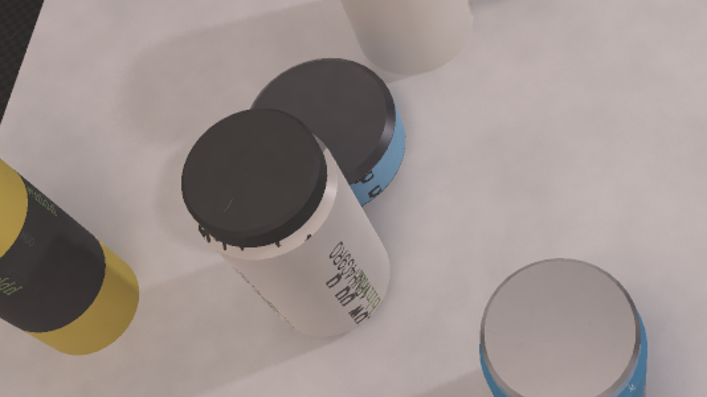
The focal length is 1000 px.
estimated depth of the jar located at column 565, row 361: 380 millimeters
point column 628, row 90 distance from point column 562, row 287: 193 millimeters
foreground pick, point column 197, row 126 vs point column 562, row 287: point column 562, row 287
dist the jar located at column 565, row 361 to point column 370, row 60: 269 millimeters
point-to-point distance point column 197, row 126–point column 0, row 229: 177 millimeters
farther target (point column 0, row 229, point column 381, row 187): point column 381, row 187
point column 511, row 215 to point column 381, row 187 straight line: 72 millimeters
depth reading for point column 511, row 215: 531 millimeters
